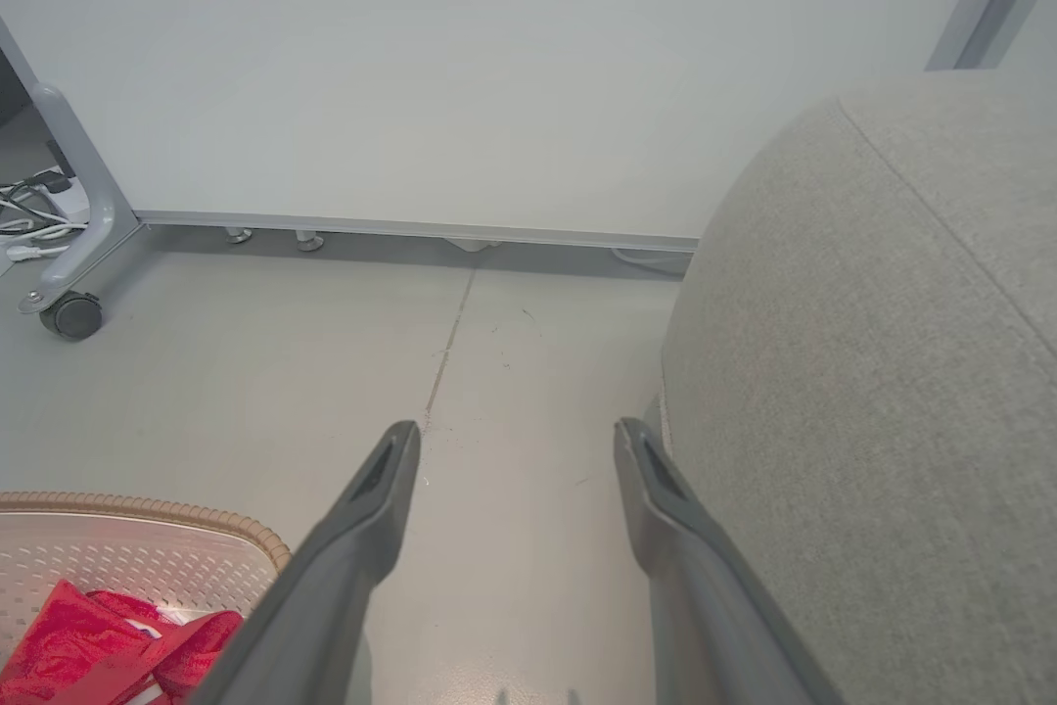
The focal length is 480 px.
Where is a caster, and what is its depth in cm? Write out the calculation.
Position in the image: (70, 315)
Edges: (60, 298), (89, 336)
Span in the image = sqrt((89 - 60)^2 + (336 - 298)^2) = 48 px
Real span: about 5.4 cm
Depth = focal length * real span / span in the image = 480 * 5.4 / 48 = 54.0 cm
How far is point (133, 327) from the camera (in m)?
0.591
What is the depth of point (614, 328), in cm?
58.1
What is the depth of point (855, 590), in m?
0.134
